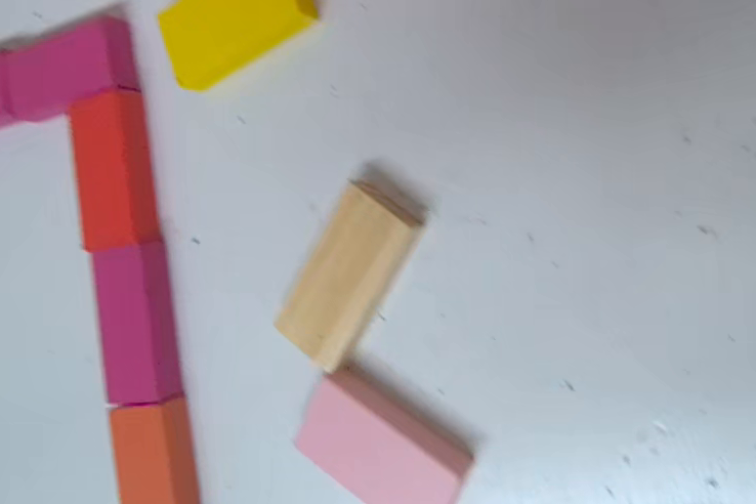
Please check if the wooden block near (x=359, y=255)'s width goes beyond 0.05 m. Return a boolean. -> false
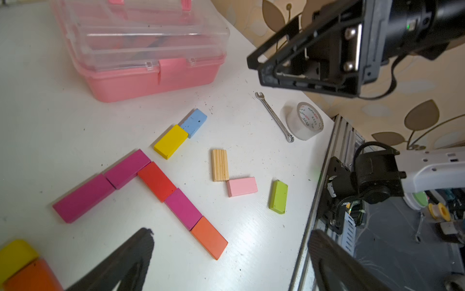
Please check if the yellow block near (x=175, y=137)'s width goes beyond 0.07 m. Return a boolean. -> false
